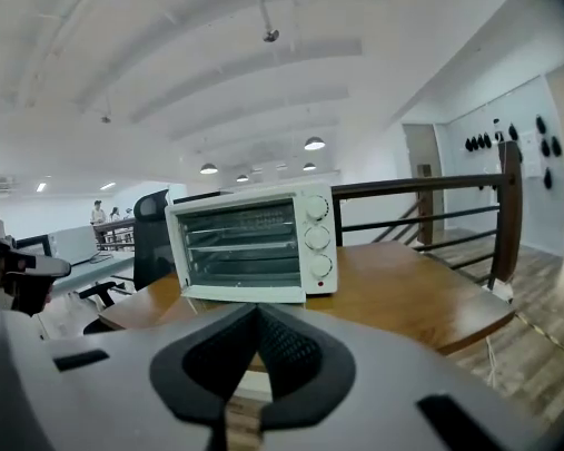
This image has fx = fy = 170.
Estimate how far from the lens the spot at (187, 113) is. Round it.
approximately 329 cm
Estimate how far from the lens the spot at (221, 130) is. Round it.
approximately 433 cm
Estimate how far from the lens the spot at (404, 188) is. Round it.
approximately 82 cm
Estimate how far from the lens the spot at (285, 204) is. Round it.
approximately 37 cm
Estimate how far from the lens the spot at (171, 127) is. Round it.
approximately 364 cm
